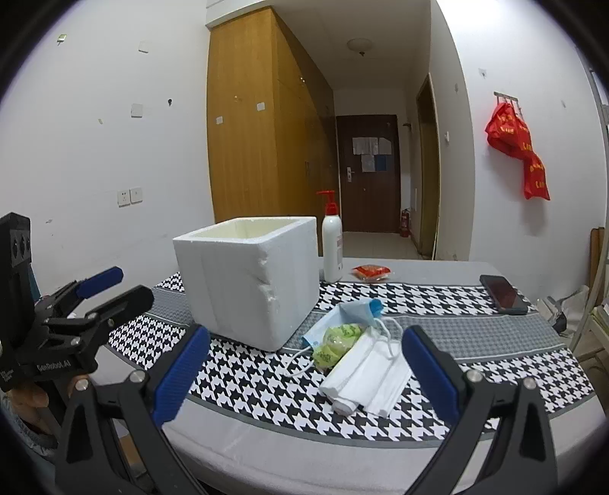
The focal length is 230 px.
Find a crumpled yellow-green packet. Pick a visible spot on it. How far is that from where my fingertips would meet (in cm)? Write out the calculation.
Where the fingertips would meet: pixel (306, 323), depth ≈ 12.9 cm
Crumpled yellow-green packet: pixel (337, 341), depth ≈ 27.1 cm
Forward = object depth - fingertip depth = 27.1 - 12.9 = 14.2 cm
Right of the fingertips ≈ 3.8 cm
Down from the fingertips ≈ 6.3 cm
Distance = √(forward² + right² + down²) = √(14.2² + 3.8² + 6.3²) = 16.0 cm
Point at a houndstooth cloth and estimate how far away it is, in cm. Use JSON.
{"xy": [438, 301], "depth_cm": 39.4}
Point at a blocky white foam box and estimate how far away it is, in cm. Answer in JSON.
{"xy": [251, 282], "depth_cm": 27.6}
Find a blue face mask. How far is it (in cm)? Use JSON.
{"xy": [352, 314], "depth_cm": 33.4}
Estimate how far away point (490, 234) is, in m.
1.093
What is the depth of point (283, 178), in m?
1.595
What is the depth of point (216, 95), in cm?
139.2
